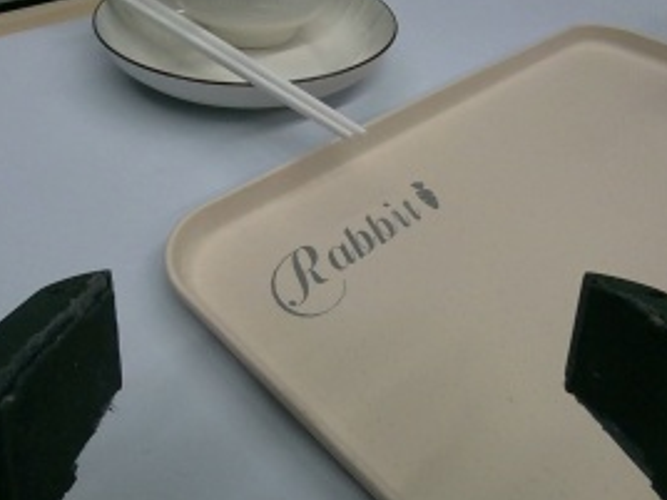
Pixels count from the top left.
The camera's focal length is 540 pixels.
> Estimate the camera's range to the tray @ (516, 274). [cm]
Roughly 22.9 centimeters.
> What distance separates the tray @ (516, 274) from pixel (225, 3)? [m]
About 0.213 meters, straight-line.
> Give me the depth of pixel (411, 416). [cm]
Estimated at 17.7 centimeters.
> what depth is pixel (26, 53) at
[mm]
The camera is 336 millimeters from pixel (26, 53).
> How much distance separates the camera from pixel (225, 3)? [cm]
Close to 30.0 centimeters.
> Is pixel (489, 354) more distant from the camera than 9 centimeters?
yes
